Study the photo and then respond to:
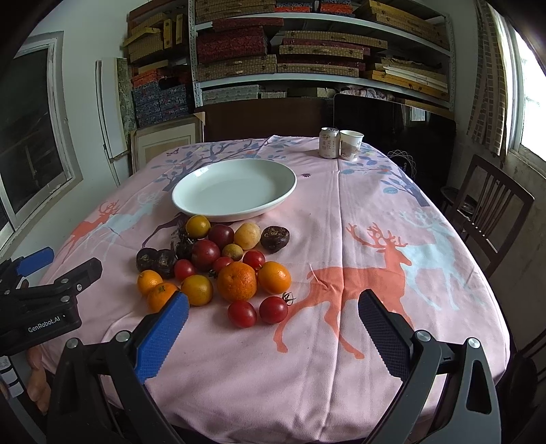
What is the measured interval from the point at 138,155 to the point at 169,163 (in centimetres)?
101.6

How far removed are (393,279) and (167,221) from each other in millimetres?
400

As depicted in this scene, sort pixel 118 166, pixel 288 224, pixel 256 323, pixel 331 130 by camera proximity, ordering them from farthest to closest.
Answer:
pixel 118 166 → pixel 331 130 → pixel 288 224 → pixel 256 323

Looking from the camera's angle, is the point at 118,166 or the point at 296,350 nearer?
the point at 296,350

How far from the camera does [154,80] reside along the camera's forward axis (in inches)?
43.63

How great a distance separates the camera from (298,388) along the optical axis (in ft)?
0.475

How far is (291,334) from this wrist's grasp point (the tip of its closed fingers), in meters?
0.096

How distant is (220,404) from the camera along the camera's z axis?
131 millimetres

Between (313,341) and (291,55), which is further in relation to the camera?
(291,55)

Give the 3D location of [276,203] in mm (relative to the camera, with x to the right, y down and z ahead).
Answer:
(3, -48, 343)

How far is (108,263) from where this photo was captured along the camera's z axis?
28.0 centimetres

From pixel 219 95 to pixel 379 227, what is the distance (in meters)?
1.394

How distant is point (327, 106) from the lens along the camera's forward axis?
114.8 cm

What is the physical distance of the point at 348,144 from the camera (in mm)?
551

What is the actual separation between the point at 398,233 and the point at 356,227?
0.078 metres

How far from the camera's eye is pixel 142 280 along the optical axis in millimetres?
222

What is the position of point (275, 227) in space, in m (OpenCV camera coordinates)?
(0.000, -0.007, 0.313)

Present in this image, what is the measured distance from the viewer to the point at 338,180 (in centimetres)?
47.5

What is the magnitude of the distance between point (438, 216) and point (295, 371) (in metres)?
0.394

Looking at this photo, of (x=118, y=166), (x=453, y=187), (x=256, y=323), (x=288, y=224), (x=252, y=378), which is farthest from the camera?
(x=118, y=166)

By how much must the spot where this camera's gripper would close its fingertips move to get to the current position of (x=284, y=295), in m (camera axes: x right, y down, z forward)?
(0.010, 0.036, 0.105)

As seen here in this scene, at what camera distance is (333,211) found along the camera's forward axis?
1.221 ft

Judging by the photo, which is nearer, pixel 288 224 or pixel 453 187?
pixel 288 224

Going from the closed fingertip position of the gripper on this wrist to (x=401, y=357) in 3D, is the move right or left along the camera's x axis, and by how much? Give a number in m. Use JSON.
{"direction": "right", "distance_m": 0.048}

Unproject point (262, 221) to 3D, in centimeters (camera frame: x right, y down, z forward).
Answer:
(-2.1, -1.9, 35.2)

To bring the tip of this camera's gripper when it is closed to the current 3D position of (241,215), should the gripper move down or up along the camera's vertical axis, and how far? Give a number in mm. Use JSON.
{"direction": "up", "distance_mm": 64}

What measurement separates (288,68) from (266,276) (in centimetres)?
135.5
